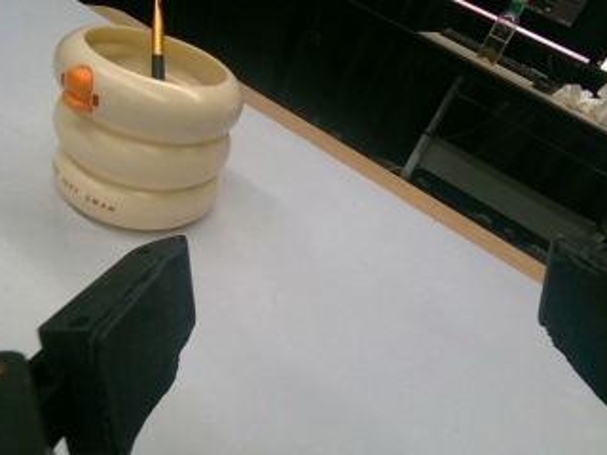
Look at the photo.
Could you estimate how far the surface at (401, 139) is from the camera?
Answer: 2.130m
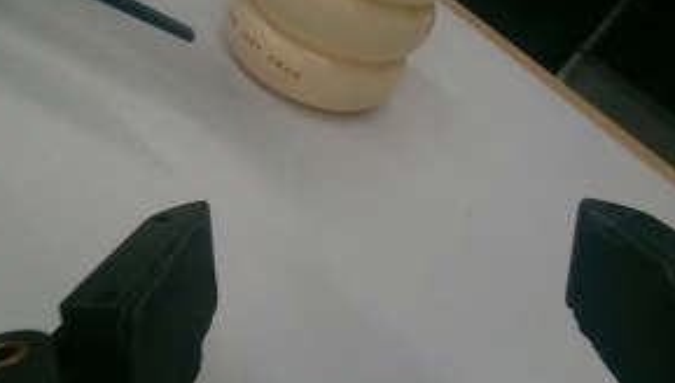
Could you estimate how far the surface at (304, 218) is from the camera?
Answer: 0.213m
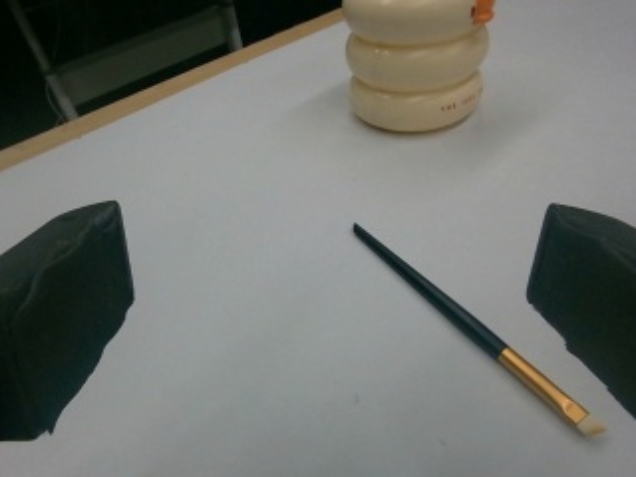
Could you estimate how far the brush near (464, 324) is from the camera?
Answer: 0.200m
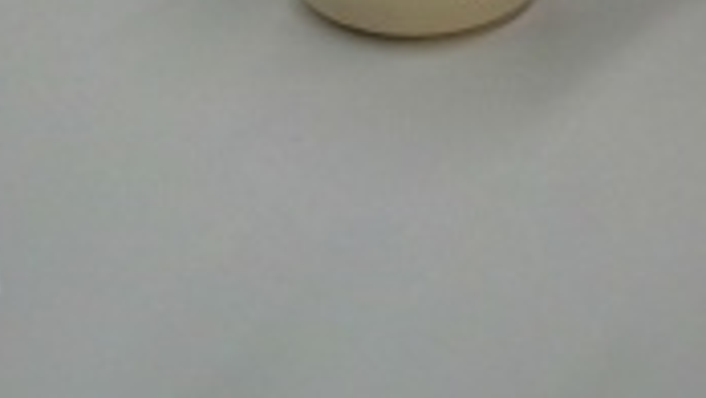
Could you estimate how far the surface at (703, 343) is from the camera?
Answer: 0.217m
